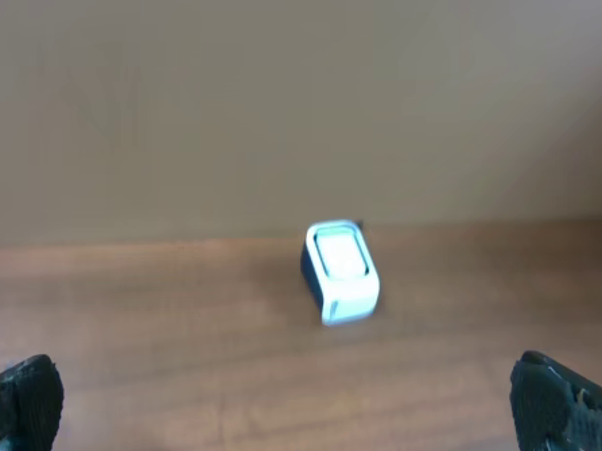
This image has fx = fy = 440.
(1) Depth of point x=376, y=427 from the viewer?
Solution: About 52.7 centimetres.
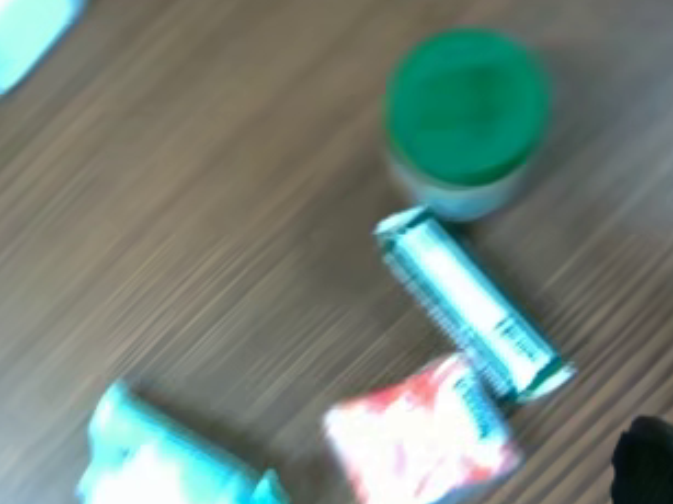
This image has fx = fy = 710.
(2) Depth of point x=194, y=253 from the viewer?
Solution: About 39.5 centimetres.
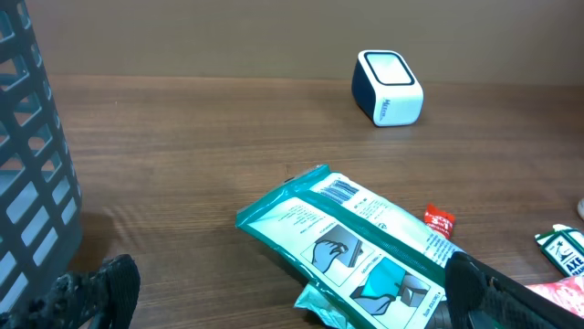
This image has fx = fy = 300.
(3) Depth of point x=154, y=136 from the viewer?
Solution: About 41.7 centimetres.
